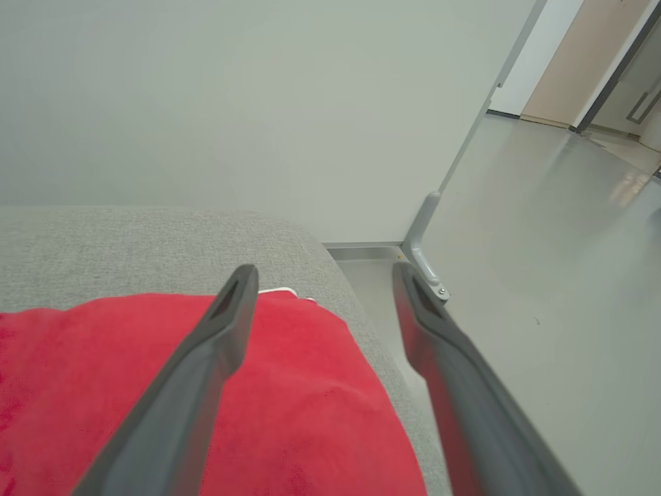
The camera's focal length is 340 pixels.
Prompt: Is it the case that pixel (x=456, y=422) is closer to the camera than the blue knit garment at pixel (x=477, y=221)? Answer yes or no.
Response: There isn't a blue knit garment in this view.

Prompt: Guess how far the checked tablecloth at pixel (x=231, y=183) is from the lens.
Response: There isn't a checked tablecloth in this view.

